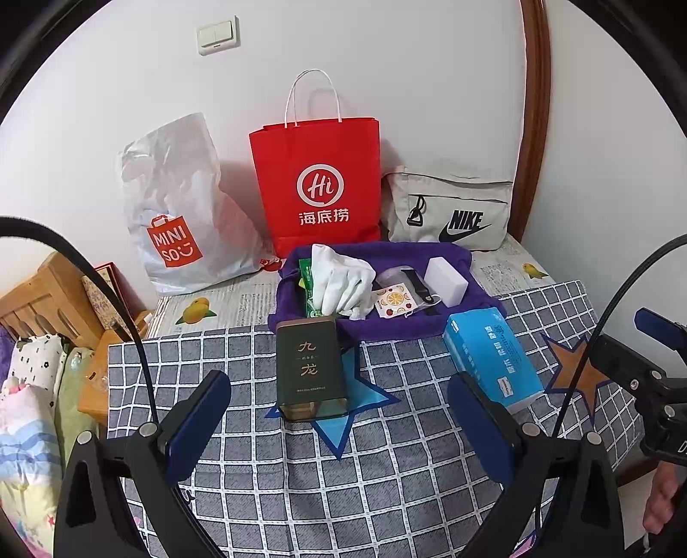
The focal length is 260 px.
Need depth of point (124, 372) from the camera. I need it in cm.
33.7 centimetres
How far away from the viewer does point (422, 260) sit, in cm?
51.8 centimetres
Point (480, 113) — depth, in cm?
49.2 centimetres
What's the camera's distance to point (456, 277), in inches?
15.9 inches
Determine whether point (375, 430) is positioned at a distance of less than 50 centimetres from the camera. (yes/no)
Yes
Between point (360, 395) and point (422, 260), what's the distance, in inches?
12.4 inches
